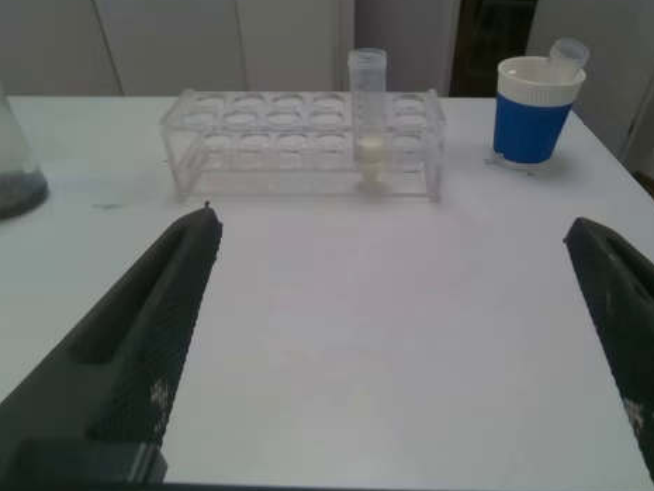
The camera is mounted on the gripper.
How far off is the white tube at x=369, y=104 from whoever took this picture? 37.1 centimeters
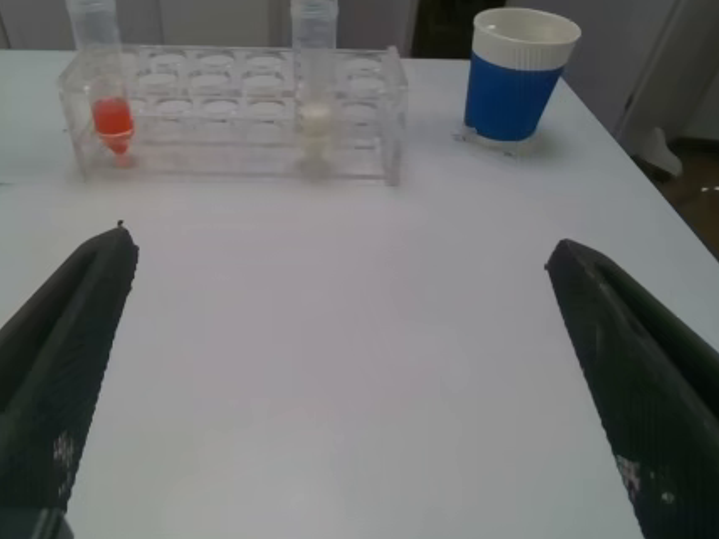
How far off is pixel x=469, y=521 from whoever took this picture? 23.4 centimeters
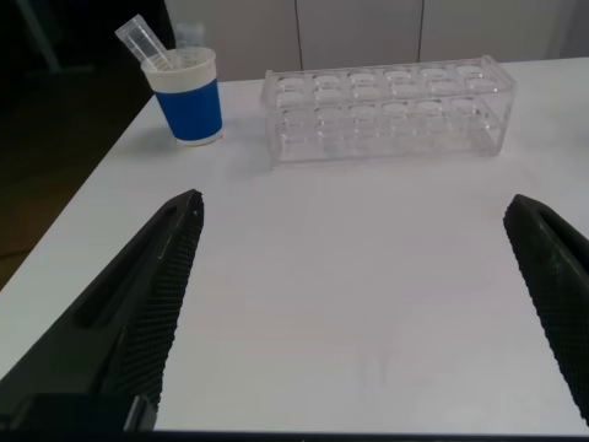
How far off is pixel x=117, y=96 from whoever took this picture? 261.0 centimeters
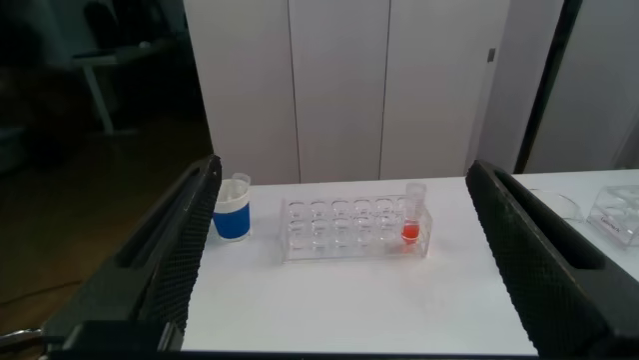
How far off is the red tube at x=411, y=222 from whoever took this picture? 50.6 centimeters
